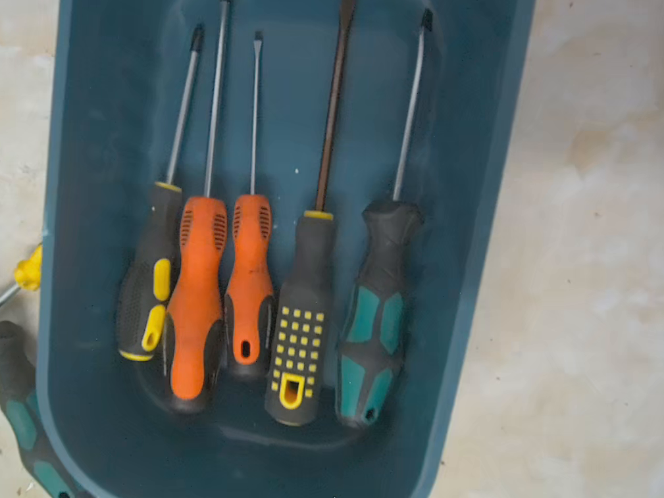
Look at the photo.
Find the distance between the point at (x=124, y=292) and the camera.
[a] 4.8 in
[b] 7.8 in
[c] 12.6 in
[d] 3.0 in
[b]
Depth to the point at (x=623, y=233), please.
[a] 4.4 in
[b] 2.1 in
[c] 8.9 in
[c]
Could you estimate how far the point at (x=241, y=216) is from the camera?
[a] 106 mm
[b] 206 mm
[b]
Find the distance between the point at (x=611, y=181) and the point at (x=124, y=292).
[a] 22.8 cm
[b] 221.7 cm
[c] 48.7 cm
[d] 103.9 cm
[a]
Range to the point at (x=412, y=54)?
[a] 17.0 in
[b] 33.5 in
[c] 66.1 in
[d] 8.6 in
[d]
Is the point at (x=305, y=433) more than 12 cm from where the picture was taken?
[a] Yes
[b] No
[a]
